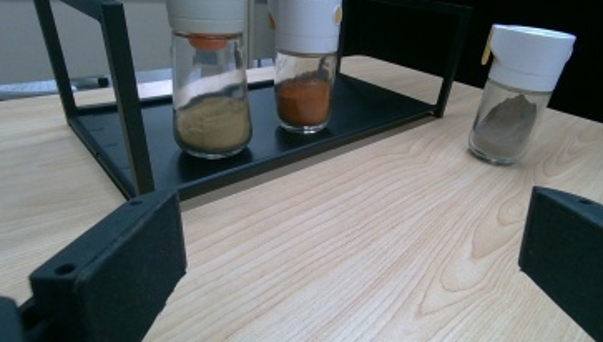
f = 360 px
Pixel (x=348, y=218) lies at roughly 0.302 m from the camera.
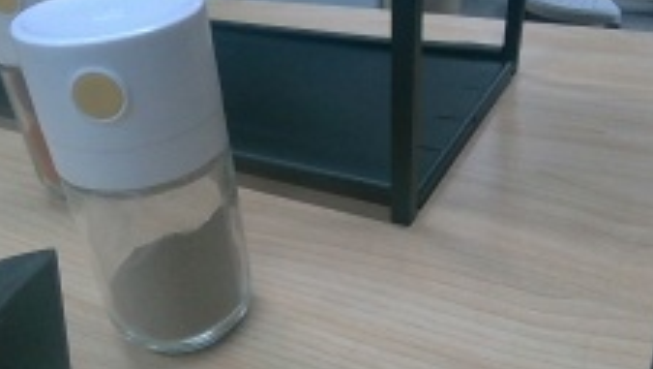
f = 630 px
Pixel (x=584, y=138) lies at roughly 0.397 m from the camera.
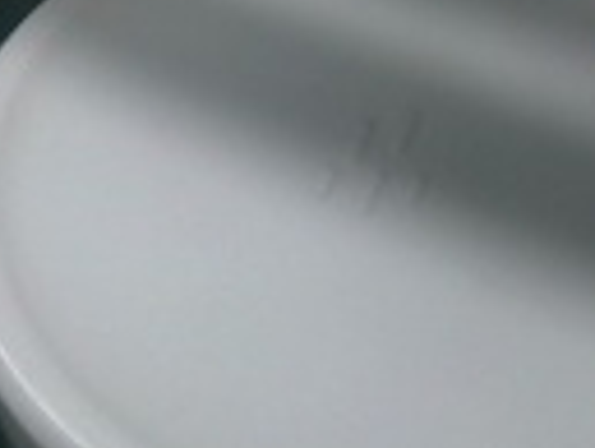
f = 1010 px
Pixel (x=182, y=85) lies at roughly 0.084 m from the camera.
